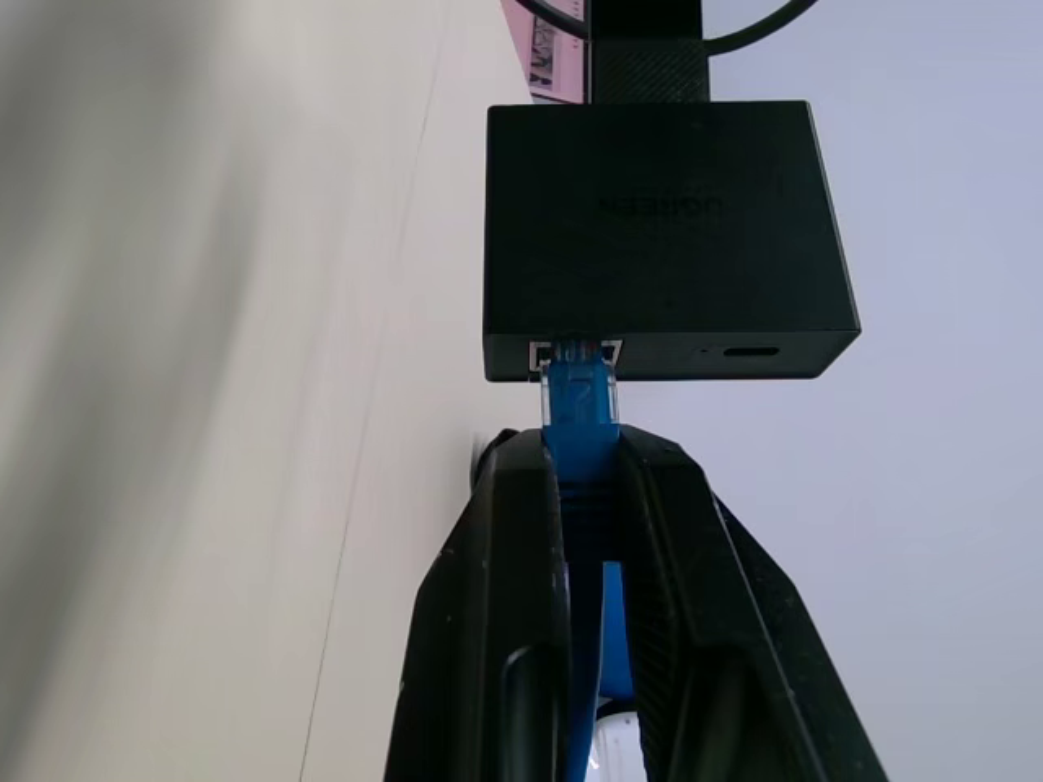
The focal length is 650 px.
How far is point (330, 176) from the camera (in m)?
0.31
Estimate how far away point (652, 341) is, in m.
0.10
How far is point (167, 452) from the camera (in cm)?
19.9
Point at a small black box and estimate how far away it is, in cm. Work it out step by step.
Pixel: (664, 228)
Edge pixels: (486, 244), (838, 239)
Size in the image = √((838 - 486)² + (244 - 239)²) = 352 px
Real size ≈ 5.5 cm
Distance from the camera = focal length × real size / size in the image = 650 × 5.5 / 352 = 10.2 cm
